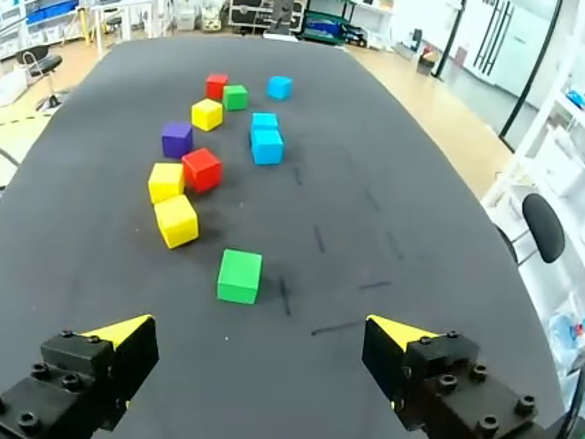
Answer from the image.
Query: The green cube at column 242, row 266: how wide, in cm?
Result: About 2.9 centimetres
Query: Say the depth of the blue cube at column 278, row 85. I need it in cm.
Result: About 44.2 centimetres
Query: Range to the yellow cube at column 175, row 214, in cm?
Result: About 23.4 centimetres
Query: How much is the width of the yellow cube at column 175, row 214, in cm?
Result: About 3.2 centimetres
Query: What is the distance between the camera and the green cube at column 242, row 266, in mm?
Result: About 213 millimetres
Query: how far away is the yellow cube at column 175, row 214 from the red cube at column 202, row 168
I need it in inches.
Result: About 2.6 inches
